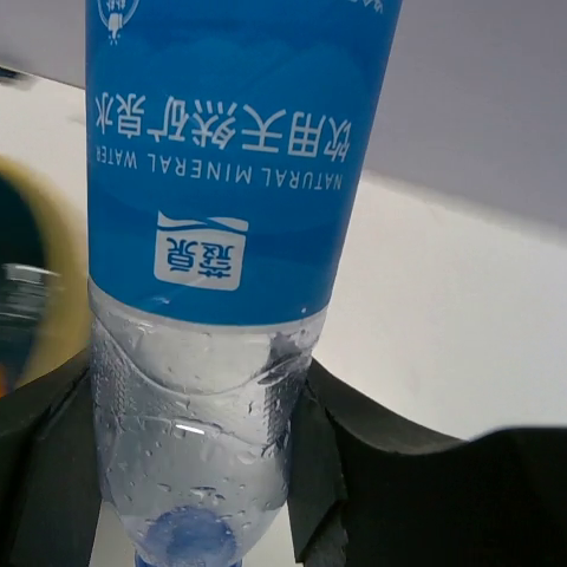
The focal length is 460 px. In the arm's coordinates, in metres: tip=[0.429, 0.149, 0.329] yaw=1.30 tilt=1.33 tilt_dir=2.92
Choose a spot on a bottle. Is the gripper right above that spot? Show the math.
Bottle: at (233, 106)
Spot straight below the gripper: (199, 342)
Gap right in the image ≈ 0.025 m
Gap up in the image ≈ 0.011 m
Image right, in the arm's axes = (cos(yaw), sin(yaw)) = (cos(1.30), sin(1.30)) = (0.267, 0.964)
Image up, in the arm's axes = (-sin(yaw), cos(yaw)) = (-0.964, 0.267)
Move = gap right * image right + gap up * image up = 0.025 * (0.267, 0.964) + 0.011 * (-0.964, 0.267) = (-0.004, 0.027) m
Target = tip + move = (0.429, 0.149) + (-0.004, 0.027) = (0.425, 0.176) m
Length of the move = sqrt((-0.004)^2 + 0.027^2) = 0.027 m
Lined up (within 0.02 m)? 0.027 >= 0.02, so no
